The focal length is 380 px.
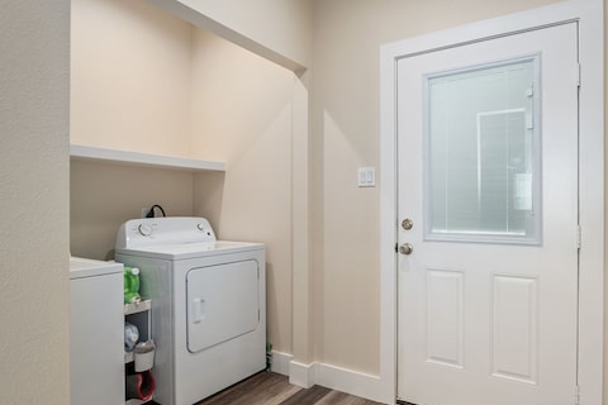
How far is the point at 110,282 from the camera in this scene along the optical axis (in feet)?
5.81

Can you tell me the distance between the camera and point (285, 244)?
2559 mm

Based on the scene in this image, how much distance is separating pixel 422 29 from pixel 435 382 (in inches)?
74.5

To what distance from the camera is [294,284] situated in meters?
2.43

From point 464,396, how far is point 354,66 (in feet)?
6.34

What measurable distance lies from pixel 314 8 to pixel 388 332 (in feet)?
6.72

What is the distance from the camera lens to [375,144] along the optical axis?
2.18m

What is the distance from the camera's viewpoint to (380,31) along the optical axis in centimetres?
219

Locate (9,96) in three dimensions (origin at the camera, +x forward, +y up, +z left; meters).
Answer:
(0.87, 0.23, 0.64)

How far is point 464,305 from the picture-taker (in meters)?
1.87

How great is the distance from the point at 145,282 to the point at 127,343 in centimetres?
33

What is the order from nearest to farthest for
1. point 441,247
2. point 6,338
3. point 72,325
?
point 6,338 < point 72,325 < point 441,247

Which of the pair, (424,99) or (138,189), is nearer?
(424,99)

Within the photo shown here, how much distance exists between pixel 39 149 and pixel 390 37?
1839 mm

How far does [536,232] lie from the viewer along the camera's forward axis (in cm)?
171

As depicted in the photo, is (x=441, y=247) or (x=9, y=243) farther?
(x=441, y=247)

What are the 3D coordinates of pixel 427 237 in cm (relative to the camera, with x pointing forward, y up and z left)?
(200, -19, -67)

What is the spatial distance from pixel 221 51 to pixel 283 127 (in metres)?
0.88

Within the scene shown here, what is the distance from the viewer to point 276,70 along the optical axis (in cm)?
266

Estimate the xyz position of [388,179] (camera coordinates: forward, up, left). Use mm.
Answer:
(2111, 129, -476)

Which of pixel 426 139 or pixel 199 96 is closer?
pixel 426 139

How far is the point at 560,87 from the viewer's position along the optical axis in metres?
1.65

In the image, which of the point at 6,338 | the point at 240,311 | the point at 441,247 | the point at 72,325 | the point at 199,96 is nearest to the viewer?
the point at 6,338
